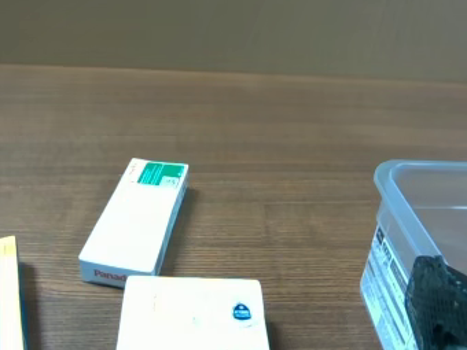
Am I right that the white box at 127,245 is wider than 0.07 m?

No

